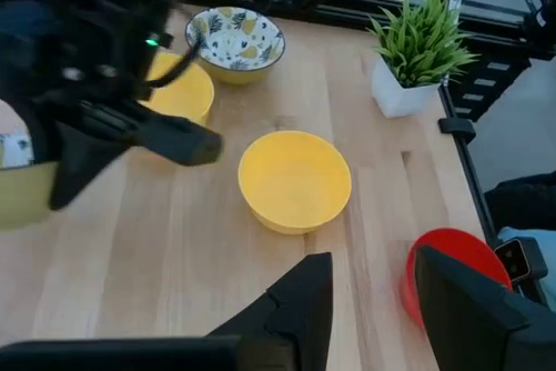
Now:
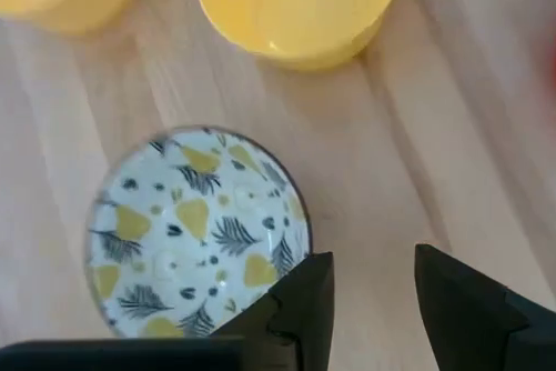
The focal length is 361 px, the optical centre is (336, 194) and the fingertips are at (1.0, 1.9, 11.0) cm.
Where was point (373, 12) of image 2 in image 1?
[322, 219]
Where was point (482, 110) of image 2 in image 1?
[358, 290]
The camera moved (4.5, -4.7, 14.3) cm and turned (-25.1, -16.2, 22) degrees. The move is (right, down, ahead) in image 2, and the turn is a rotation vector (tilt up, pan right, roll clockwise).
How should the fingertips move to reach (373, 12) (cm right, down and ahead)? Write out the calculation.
Match in image 1: (322, 219)
Lens distortion: small
Without the rotation = (322, 219) rotated by (25.1, 16.2, -22) degrees = (406, 38)
Parallax in x = 406 - 373 = 33 px
Pixels from centre = 406 - 336 = 70 px
Depth = (focal length * move right - pixels from centre * move ahead) / parallax = (361 * 4.5 - 70 * 14.3) / 33 = (1624.5 - 1001) / 33 = 623.5 / 33 = 18.9 cm
Right of the camera = (x - centre x) * depth / focal length = (373 - 336) * 18.9 / 361 = 1.9 cm
Down from the camera = (y - centre y) * depth / focal length = (12 - 194) * 18.9 / 361 = -9.5 cm
From the fingertips = (right, down, depth) - fingertips = (1.9, -9.5, 18.9) - (1.0, 1.9, 11.0) = (0.9, -11.4, 7.9) cm
Is that point where the fingertips would close? no
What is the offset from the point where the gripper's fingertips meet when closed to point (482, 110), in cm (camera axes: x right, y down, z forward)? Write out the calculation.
Match in image 1: (358, 290)
Lens distortion: small
Without the rotation = (358, 290) rotated by (25.1, 16.2, -22) degrees = (469, 96)
Parallax in y = 96 - 110 = -14 px
Pixels from centre = 96 - 194 = -98 px
Depth = (focal length * move down - pixels from centre * move ahead) / parallax = (361 * (-4.7) - (-98) * 14.3) / (-14) = (-1696.7 - (-1401.4)) / (-14) = -295.3 / (-14) = 21.1 cm
Right of the camera = (x - centre x) * depth / focal length = (482 - 336) * 21.1 / 361 = 8.5 cm
Down from the camera = (y - centre y) * depth / focal length = (110 - 194) * 21.1 / 361 = -4.9 cm
From the fingertips = (right, down, depth) - fingertips = (8.5, -4.9, 21.1) - (1.0, 1.9, 11.0) = (7.5, -6.8, 10.1) cm
Is that point where the fingertips would close? no
